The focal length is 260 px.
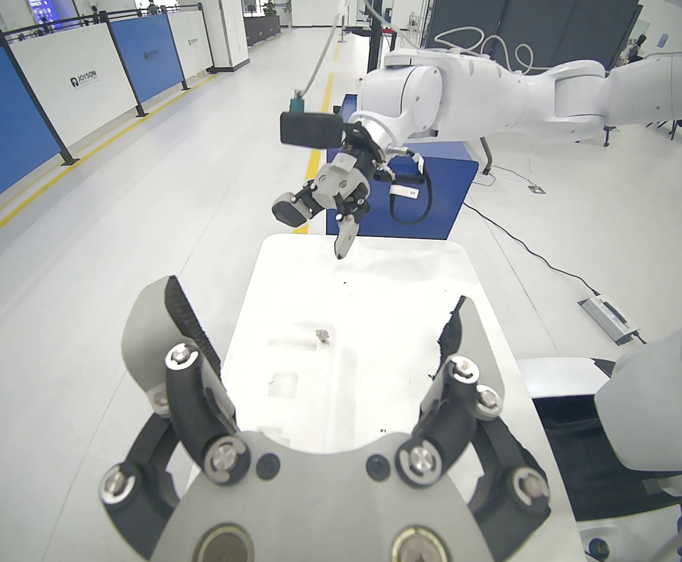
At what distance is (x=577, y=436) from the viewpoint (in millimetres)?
720

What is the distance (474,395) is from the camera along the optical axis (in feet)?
0.257

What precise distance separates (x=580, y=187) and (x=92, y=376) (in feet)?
12.548

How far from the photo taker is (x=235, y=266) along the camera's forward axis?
1.494m

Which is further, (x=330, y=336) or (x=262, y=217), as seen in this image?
(x=262, y=217)

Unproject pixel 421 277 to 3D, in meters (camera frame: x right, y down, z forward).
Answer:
(0.211, -0.009, 0.689)

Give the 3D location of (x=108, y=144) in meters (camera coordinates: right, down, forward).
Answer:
(-2.608, -1.544, 2.620)

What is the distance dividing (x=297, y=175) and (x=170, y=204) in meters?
1.051

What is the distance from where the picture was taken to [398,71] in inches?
13.05

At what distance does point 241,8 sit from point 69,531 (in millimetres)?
7370

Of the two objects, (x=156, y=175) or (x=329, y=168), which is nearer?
(x=329, y=168)

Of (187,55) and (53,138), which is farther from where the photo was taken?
(187,55)

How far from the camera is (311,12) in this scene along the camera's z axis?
19.821 ft

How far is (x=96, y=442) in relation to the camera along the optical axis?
853 millimetres

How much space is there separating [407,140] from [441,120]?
2.05 inches

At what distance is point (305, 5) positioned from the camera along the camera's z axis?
5922 mm

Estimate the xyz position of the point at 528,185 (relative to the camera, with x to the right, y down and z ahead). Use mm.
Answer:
(1691, -866, 2345)

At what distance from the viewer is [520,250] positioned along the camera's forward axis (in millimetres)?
1735

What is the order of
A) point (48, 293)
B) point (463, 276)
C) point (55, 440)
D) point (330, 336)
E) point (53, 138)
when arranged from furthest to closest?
point (53, 138) → point (48, 293) → point (55, 440) → point (463, 276) → point (330, 336)

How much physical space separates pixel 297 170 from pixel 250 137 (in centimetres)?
95.4

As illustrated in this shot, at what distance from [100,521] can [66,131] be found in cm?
346.5

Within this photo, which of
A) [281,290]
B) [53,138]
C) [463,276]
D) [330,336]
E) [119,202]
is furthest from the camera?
[53,138]

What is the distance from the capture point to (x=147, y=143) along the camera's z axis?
264.3 cm
